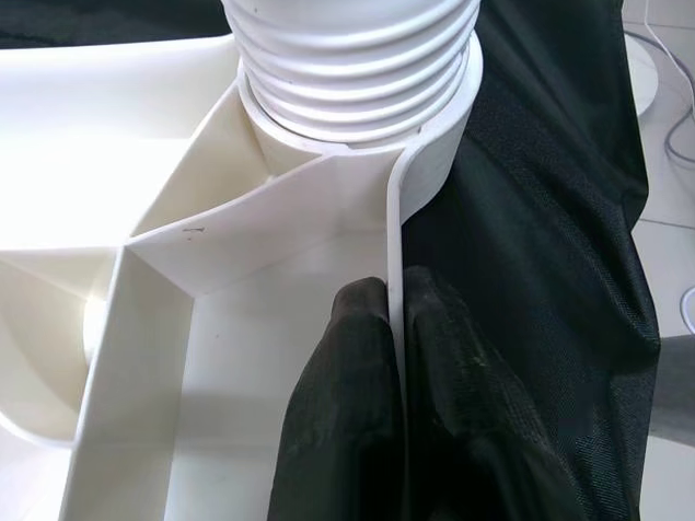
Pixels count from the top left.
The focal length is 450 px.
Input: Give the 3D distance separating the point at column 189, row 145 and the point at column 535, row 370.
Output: ~4.9 inches.
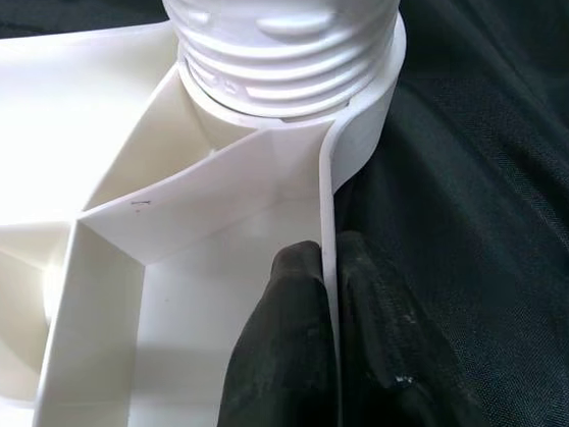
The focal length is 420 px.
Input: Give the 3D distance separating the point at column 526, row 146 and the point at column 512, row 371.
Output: ~2.9 inches.
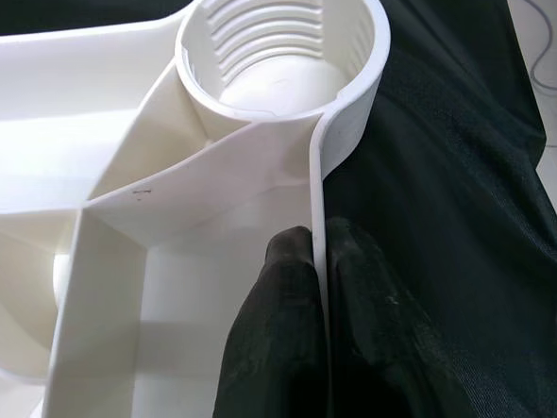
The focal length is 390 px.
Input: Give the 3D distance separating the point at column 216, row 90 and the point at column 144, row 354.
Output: ~3.5 inches.
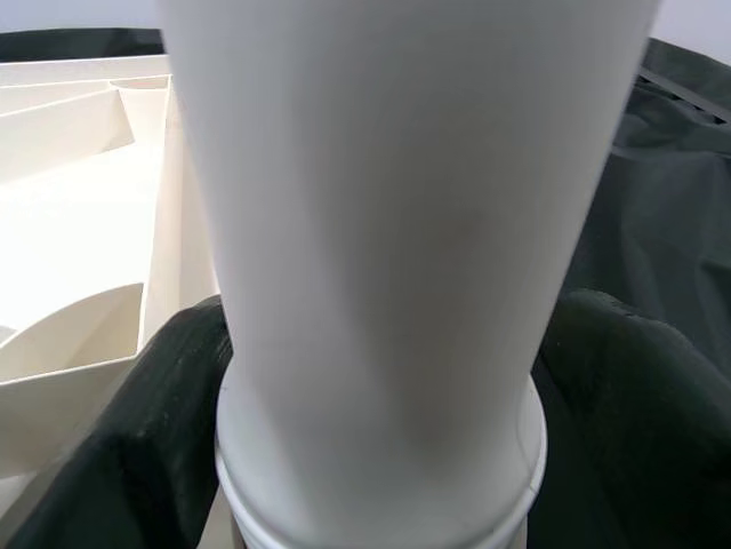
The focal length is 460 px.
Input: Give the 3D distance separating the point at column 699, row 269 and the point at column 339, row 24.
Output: ~10.5 inches.
